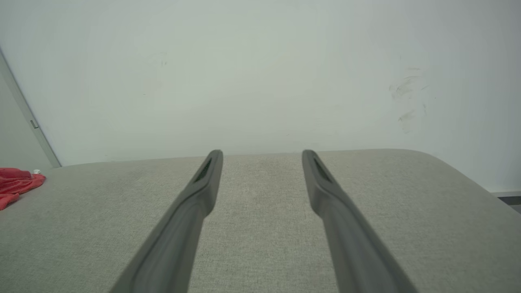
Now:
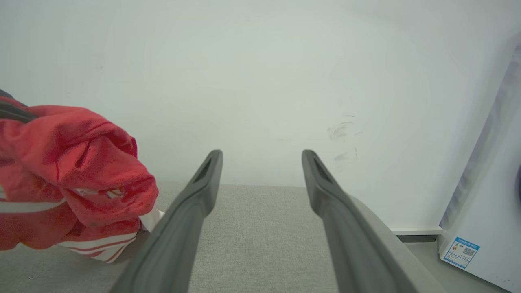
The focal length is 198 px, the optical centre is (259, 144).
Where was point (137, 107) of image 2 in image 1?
[200, 93]
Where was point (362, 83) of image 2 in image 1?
[427, 29]
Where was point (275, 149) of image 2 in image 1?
[332, 117]
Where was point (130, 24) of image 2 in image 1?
[184, 18]
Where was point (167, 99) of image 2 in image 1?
[224, 82]
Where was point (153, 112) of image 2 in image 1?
[214, 96]
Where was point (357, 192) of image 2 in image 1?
[429, 153]
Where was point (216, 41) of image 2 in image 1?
[262, 16]
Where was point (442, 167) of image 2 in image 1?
out of view
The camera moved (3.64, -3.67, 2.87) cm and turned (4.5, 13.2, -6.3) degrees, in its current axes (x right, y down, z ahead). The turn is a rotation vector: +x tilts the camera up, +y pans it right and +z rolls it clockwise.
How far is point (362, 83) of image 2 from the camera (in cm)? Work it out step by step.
Same point in image 1: (427, 29)
Lens distortion: too large to triangulate
Depth ≈ 61.3 cm
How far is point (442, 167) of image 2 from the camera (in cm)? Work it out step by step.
Same point in image 1: out of view, so can't triangulate
Depth ≈ 72.7 cm
